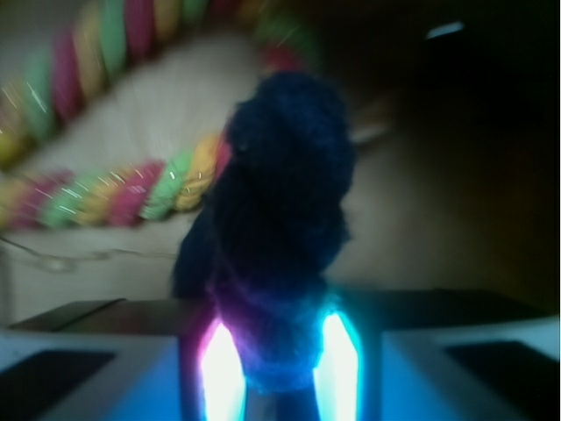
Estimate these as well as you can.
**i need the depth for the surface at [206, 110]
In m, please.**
0.097 m.

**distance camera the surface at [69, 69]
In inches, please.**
3.2 in.

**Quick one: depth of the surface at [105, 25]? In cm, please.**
7.7 cm.

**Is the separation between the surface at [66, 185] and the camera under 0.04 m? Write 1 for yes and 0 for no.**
0

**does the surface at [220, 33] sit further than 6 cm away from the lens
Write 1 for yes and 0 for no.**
1

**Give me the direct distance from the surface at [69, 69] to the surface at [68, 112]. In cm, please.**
1.4 cm.

